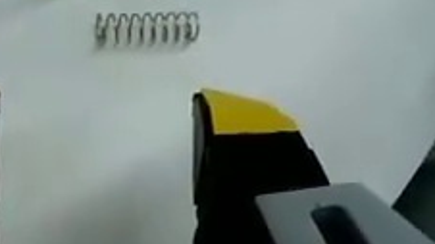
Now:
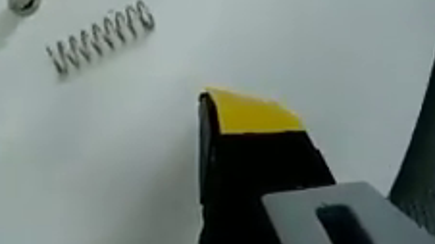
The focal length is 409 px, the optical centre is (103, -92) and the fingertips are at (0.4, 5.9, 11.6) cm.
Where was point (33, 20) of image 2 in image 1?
out of view
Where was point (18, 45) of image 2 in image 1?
[70, 4]
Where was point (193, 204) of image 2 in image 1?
[190, 204]
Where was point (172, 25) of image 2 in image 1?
[212, 46]
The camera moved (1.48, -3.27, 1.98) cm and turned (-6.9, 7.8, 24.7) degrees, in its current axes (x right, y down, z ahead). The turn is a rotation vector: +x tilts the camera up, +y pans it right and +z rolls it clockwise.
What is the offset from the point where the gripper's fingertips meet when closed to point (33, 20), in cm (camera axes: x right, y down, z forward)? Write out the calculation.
Match in image 1: out of view, so can't triangulate
Depth ≈ 20.3 cm
Right of the camera ≈ -3.6 cm
Down from the camera ≈ 5.8 cm
From the fingertips = (right, down, depth) - fingertips = (-3.6, 5.8, 20.3) - (0.4, 5.9, 11.6) = (-4.0, -0.1, 8.7) cm
Would closing now pinch that exact spot? no
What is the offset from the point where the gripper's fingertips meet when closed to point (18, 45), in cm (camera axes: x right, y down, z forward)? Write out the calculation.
Match in image 1: (70, 4)
Lens distortion: significant, but it mostly cancels in the depth
Without the rotation = (70, 4) rotated by (6.9, -7.8, -24.7) degrees = (49, -28)
Shift in y = -28 - 45 = -73 px
Pixels from centre = -28 - (-92) = 64 px
Depth = (focal length * move down - pixels from centre * move ahead) / shift = (409 * (-3.27) - 64 * 1.98) / (-73) = (-1337.43 - 126.72) / (-73) = -1464.15 / (-73) = 20.1 cm
Right of the camera ≈ -4.4 cm
Down from the camera ≈ 7.1 cm
From the fingertips = (right, down, depth) - fingertips = (-4.4, 7.1, 20.1) - (0.4, 5.9, 11.6) = (-4.8, 1.2, 8.5) cm
Would closing now pinch that exact spot? no
